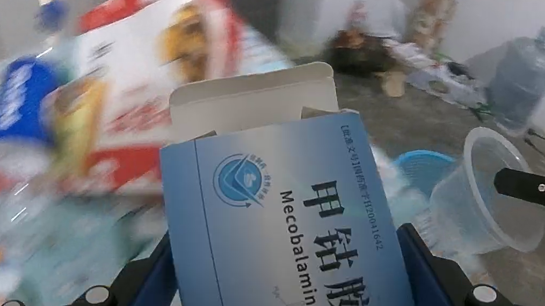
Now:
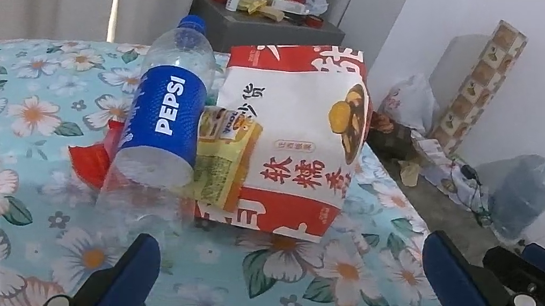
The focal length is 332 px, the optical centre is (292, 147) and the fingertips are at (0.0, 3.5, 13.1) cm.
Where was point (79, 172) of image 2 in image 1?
out of view
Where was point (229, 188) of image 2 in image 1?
[82, 155]
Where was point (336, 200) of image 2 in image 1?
[171, 134]
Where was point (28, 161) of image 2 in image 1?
out of view
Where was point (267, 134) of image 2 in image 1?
[113, 89]
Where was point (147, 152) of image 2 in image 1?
[6, 144]
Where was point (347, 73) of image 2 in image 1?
out of view
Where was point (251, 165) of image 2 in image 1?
[102, 125]
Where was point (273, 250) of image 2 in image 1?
[146, 207]
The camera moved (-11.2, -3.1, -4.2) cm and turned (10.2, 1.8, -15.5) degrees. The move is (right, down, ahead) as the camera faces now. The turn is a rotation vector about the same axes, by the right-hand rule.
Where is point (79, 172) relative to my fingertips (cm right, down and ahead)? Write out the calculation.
Match in image 1: out of view, so can't triangulate
Estimated depth: about 23.2 cm
Right of the camera: about -17.6 cm
Down from the camera: about 2.1 cm
Offset = (right, down, depth) - fingertips = (-17.6, 2.1, 23.2) - (0.0, 3.5, 13.1) = (-17.6, -1.4, 10.1) cm
Between the fingers? no
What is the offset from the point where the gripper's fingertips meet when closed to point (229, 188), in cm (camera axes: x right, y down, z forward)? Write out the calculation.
Match in image 1: (82, 155)
Lens distortion: too large to triangulate
Estimated depth: about 24.4 cm
Right of the camera = (x - centre x) * depth / focal length = (229 - 292) * 24.4 / 332 = -4.6 cm
Down from the camera = (y - centre y) * depth / focal length = (188 - 147) * 24.4 / 332 = 3.0 cm
Offset = (right, down, depth) - fingertips = (-4.6, 3.0, 24.4) - (0.0, 3.5, 13.1) = (-4.6, -0.5, 11.3) cm
Between the fingers? no
